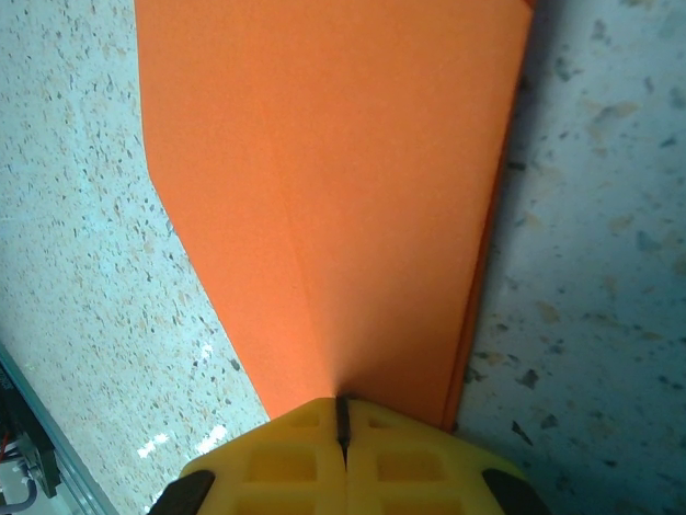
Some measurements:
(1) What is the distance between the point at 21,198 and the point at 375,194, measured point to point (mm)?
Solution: 218 millimeters
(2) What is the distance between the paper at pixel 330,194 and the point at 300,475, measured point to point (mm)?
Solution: 48 millimeters
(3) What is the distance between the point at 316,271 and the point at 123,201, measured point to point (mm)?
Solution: 87 millimeters
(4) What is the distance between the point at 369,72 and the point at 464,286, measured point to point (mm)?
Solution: 36 millimeters
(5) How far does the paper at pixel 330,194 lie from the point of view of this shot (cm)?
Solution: 7.7 centimeters
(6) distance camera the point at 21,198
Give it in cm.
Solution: 21.1 centimeters
